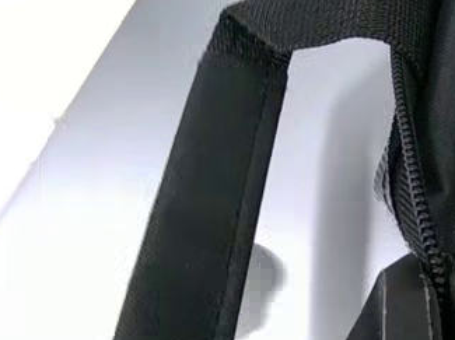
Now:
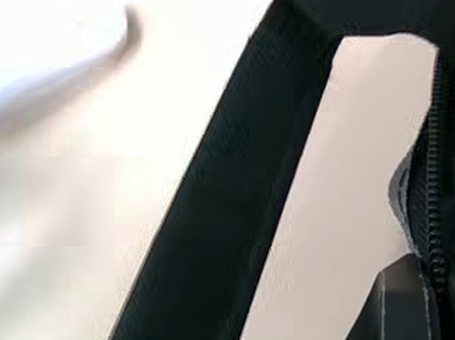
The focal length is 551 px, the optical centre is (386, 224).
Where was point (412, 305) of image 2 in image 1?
on the gripper
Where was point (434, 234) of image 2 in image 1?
on the gripper
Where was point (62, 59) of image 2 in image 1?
[8, 176]
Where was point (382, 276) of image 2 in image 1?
on the gripper
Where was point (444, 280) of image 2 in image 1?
on the gripper
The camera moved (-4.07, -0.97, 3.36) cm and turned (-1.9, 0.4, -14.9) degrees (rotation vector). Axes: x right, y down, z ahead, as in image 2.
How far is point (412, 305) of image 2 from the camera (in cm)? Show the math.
Same point in image 1: it moves with the camera, so can't triangulate
Depth ≈ 7.2 cm
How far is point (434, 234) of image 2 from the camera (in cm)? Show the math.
Same point in image 1: it moves with the camera, so can't triangulate
Depth ≈ 8.8 cm
